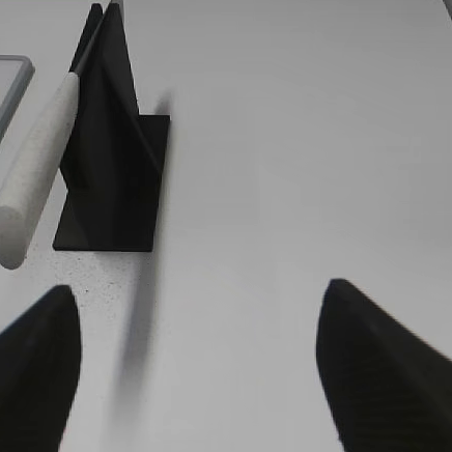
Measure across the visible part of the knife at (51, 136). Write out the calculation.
True span ≈ 2.0 cm
Edges: (31, 129), (66, 142)
Span in pixels = sqrt((66 - 31)^2 + (142 - 129)^2) = 37 px
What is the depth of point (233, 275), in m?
0.376
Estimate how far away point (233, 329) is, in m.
0.350
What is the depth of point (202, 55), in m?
0.547
